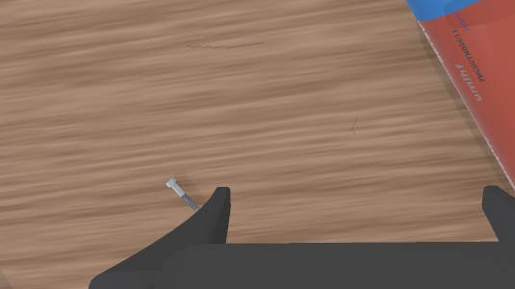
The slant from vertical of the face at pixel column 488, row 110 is 31 deg.
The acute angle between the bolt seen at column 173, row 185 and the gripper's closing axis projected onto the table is 49 deg.
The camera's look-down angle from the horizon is 70 deg.
